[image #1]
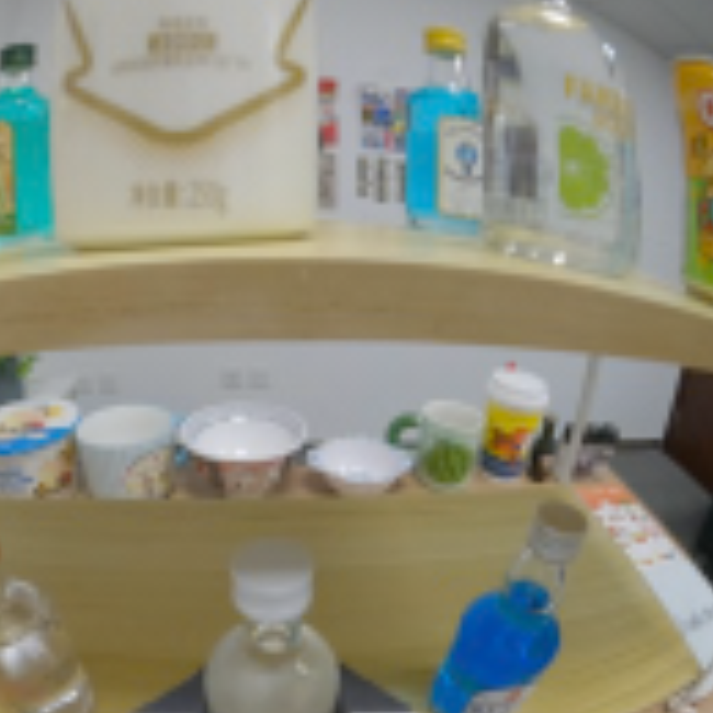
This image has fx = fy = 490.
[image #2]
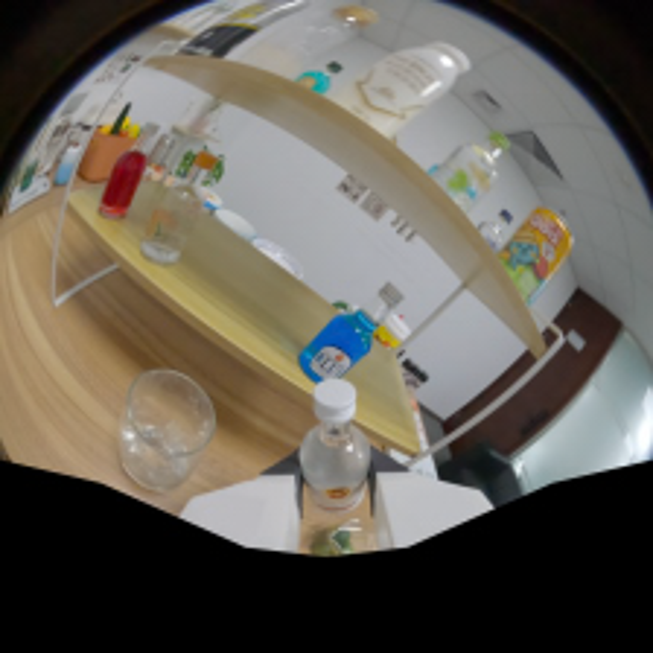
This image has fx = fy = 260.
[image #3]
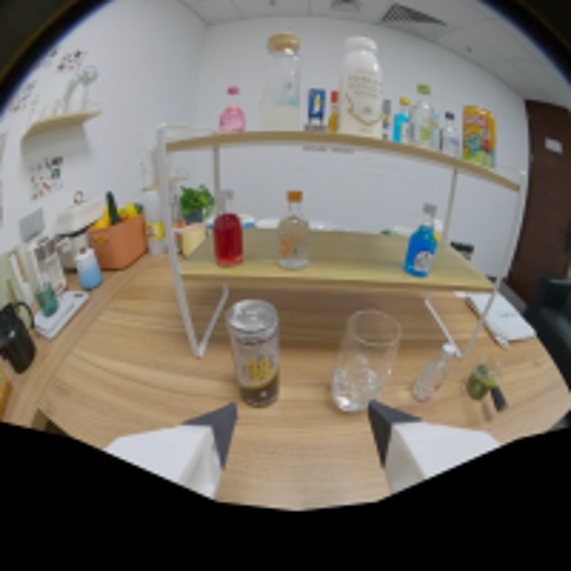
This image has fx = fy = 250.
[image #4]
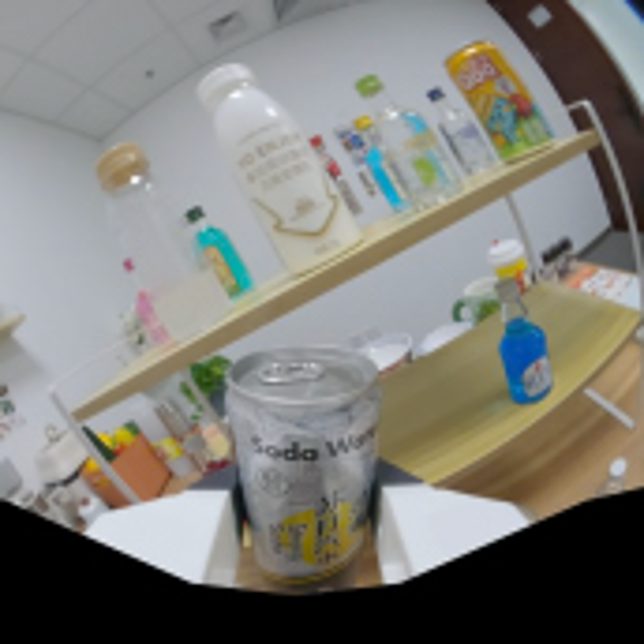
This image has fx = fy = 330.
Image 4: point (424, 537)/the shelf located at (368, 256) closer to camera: point (424, 537)
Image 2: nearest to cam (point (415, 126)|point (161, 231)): point (161, 231)
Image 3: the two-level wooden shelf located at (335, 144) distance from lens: 228 millimeters
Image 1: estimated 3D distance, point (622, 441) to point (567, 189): 2936 millimeters
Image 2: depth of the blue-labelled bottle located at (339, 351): 194 millimeters
